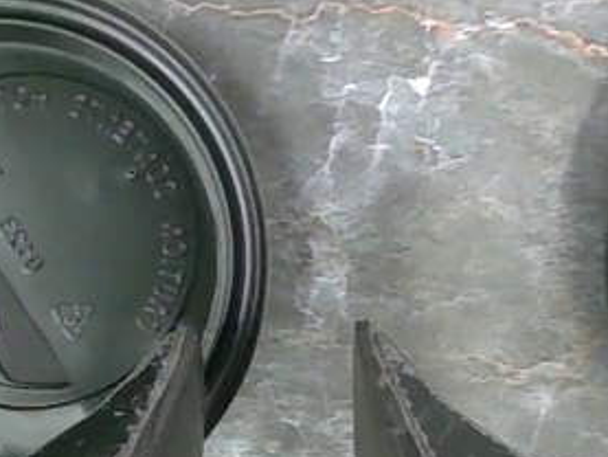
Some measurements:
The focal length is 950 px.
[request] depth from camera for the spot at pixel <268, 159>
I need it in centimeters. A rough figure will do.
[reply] 17 centimetres.
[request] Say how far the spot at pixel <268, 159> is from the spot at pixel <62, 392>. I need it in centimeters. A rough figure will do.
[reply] 6 centimetres.
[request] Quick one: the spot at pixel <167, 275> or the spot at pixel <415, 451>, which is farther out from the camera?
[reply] The spot at pixel <167, 275>.
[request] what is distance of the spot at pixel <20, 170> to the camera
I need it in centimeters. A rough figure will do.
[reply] 16 centimetres.
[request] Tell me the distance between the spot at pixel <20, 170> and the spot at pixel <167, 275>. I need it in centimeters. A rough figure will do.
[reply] 3 centimetres.
